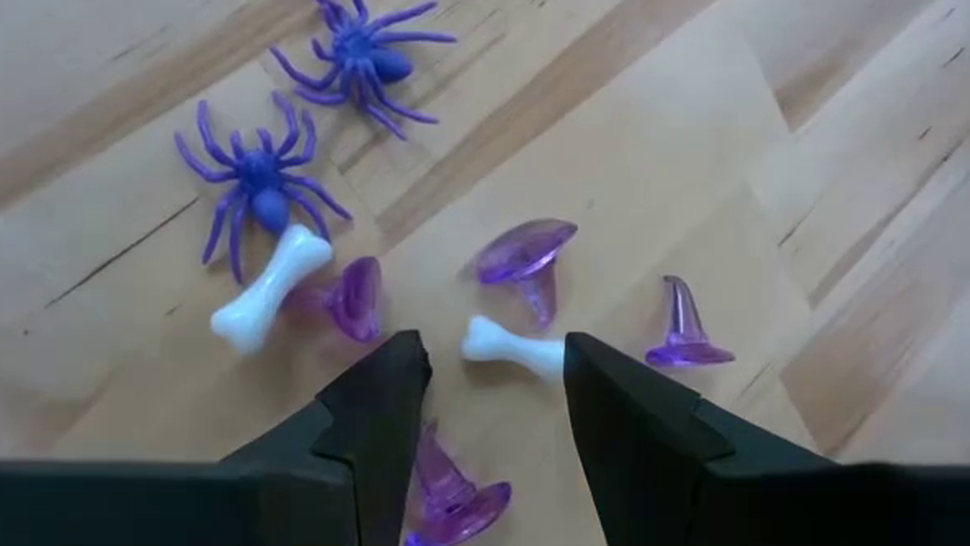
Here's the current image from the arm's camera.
[INFO] alignment offset from the tool axis to the small white bone at pixel (242, 321): Left: 4.7 cm / up: 1.4 cm
[INFO] alignment offset from the tool axis to the purple spider at pixel (257, 165): Left: 4.4 cm / up: 4.0 cm
